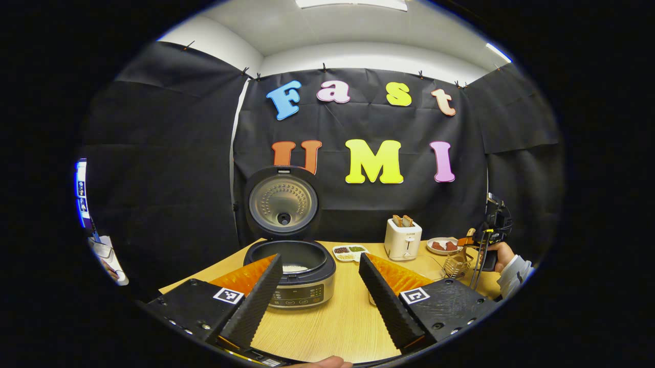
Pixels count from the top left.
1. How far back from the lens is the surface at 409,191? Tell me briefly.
83.1 centimetres, roughly.
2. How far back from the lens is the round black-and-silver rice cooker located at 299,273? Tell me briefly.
28.3 centimetres, roughly.
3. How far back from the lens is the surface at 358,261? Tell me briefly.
54.6 centimetres, roughly.
